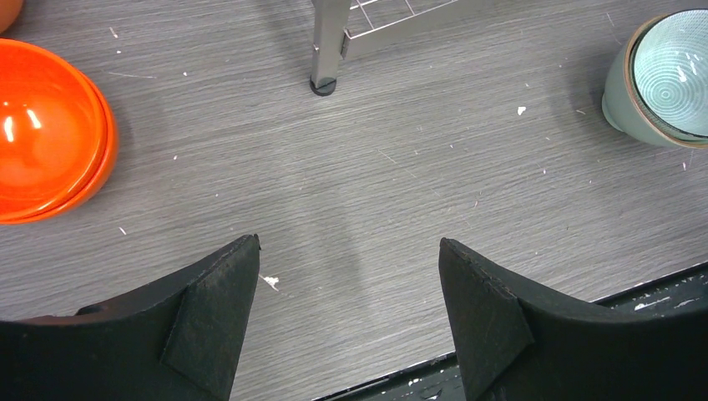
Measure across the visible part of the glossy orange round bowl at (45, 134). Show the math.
True size ≈ 9.7 cm
Edge pixels: (58, 57), (58, 213)
Apparent size = 213 - 57 = 156 px
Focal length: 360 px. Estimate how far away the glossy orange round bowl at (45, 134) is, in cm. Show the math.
Distance = focal length · true size / apparent size = 360 · 9.7 / 156 = 22.4 cm
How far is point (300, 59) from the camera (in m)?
0.32
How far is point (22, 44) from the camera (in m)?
0.22
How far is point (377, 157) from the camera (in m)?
0.32
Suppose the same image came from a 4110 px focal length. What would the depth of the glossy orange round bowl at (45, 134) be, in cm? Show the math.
Distance = focal length · true size / apparent size = 4110 · 9.7 / 156 = 255.6 cm
